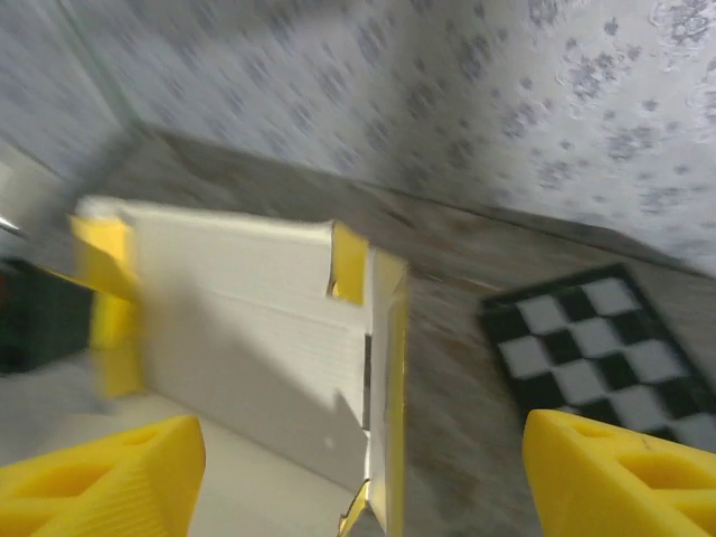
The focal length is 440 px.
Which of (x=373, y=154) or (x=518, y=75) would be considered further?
(x=373, y=154)

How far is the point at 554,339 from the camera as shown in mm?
465

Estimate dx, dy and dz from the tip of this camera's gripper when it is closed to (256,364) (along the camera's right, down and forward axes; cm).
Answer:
(-5.9, 1.8, 15.3)

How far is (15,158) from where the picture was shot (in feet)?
0.74

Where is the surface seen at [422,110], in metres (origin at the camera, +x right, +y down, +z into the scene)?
(0.078, -0.196, 0.538)

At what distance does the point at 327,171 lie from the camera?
27.44 inches

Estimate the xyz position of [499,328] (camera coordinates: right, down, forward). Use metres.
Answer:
(0.154, 0.065, 0.480)

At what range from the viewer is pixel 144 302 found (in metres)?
0.29

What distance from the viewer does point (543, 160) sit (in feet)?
1.69

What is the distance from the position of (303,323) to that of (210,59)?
1.840 ft

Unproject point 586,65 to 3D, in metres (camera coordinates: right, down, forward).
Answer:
(0.216, -0.194, 0.412)

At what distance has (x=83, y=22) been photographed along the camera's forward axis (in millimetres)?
654

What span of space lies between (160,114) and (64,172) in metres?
0.20

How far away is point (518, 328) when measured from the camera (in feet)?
1.56

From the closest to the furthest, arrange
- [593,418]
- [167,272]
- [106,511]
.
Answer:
[106,511] → [167,272] → [593,418]

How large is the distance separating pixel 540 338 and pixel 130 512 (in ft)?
1.52

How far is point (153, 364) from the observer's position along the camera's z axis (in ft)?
0.97

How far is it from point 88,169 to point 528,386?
770mm

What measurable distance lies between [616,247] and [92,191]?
80.8cm

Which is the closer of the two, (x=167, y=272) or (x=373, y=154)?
(x=167, y=272)

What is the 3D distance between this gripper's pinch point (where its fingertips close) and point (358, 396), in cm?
12.4

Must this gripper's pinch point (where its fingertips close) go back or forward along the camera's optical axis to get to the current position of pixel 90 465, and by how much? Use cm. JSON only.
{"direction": "back", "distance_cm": 2.2}

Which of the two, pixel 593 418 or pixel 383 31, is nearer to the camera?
pixel 593 418

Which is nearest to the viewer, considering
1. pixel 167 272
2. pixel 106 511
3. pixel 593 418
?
pixel 106 511

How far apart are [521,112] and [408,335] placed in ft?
0.93

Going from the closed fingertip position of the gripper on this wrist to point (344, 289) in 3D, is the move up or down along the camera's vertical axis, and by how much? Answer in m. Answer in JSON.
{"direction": "up", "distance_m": 0.026}

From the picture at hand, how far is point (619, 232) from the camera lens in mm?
550
